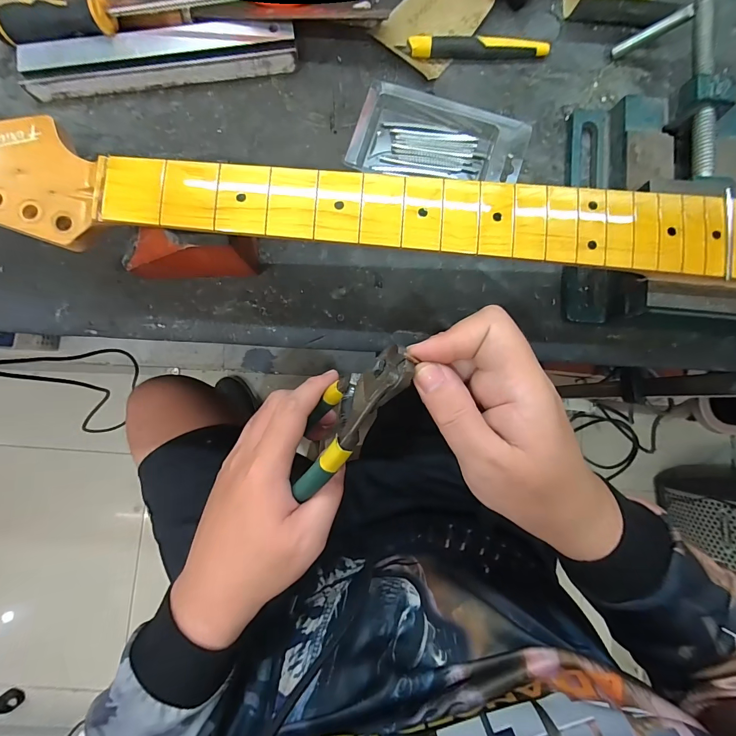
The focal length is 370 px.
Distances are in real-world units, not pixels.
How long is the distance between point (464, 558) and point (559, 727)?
0.13 meters

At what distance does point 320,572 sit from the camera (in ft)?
1.10

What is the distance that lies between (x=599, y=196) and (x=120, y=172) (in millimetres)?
310

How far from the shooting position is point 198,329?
0.992 feet

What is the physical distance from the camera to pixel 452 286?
0.999 feet

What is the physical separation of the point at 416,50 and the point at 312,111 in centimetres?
10.5

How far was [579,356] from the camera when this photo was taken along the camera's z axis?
29.9 cm

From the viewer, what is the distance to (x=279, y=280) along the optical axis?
305mm

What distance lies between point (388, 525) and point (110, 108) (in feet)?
1.52

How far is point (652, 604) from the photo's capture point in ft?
0.73

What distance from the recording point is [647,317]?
0.30m

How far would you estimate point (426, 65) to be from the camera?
325mm

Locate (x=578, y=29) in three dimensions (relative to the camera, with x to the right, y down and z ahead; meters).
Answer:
(0.190, -0.305, 0.331)

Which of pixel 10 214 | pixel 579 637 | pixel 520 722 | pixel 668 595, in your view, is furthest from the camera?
pixel 579 637

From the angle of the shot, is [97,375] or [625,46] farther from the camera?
[97,375]

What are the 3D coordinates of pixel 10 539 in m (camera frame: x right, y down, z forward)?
(-1.025, 0.492, 1.052)

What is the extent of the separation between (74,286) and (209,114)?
0.19 m

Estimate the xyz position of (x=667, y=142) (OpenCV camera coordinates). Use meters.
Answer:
(0.233, -0.176, 0.287)

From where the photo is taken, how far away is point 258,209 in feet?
0.77

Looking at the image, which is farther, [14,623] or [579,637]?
[14,623]

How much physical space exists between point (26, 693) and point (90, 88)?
1413 mm

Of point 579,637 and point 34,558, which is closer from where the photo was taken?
point 579,637

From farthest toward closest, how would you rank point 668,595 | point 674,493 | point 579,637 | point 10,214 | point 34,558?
point 34,558, point 674,493, point 579,637, point 10,214, point 668,595
